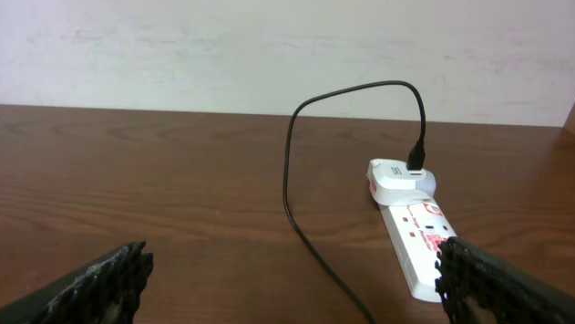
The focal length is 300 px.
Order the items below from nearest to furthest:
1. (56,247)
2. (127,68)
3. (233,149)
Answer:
1. (56,247)
2. (233,149)
3. (127,68)

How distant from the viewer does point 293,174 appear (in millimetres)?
423

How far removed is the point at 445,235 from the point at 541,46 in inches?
18.71

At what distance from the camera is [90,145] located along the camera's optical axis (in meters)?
0.48

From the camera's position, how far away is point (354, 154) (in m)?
0.47

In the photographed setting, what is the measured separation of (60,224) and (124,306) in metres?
0.32

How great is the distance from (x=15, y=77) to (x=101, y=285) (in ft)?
2.43

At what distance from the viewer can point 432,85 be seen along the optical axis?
1.886 feet

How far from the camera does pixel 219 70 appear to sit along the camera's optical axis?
57.0cm

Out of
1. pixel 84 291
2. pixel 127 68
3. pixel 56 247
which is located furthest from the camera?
pixel 127 68

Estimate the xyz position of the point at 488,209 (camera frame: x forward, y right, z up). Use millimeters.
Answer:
(380, 260, -61)

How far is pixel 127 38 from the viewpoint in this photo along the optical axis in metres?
0.54

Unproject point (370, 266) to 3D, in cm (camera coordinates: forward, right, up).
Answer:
(29.3, 8.2, -10.4)

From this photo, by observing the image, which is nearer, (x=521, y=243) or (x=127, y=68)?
(x=521, y=243)

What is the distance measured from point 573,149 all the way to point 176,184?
682 mm

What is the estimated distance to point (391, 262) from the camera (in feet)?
0.97

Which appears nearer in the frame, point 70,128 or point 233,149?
point 233,149

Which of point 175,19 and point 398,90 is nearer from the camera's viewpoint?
point 175,19

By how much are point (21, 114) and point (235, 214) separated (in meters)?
0.55

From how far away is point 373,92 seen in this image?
1.930 feet

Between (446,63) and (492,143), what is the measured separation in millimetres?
170

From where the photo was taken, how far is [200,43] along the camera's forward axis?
54.5cm

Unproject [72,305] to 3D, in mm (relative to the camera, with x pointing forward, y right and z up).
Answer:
(66, -48, -32)
